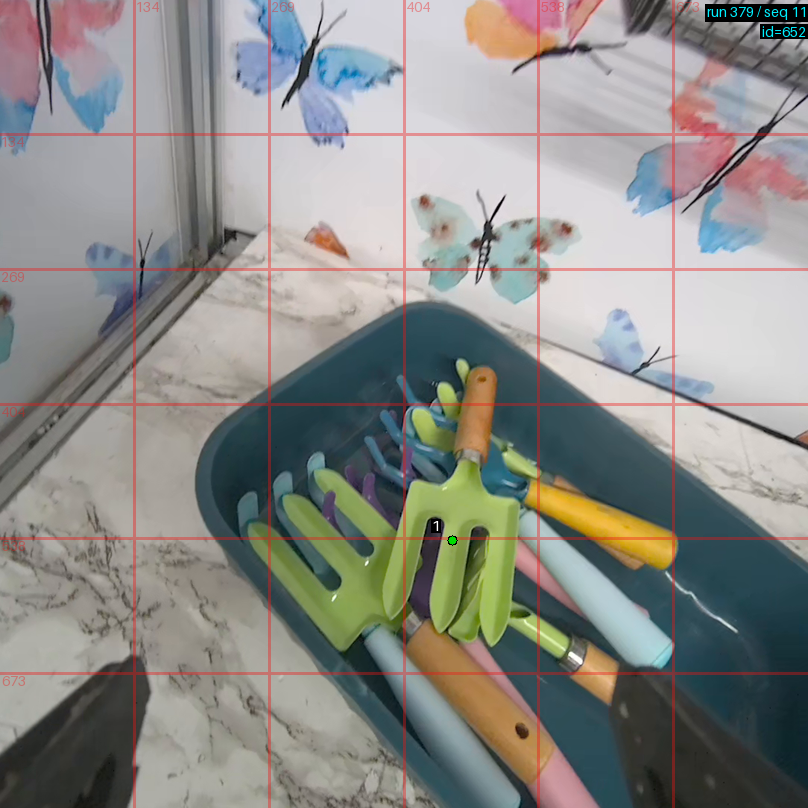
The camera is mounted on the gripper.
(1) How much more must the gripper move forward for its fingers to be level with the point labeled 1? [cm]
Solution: Roughly 17.0cm
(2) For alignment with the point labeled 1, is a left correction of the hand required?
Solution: Nope
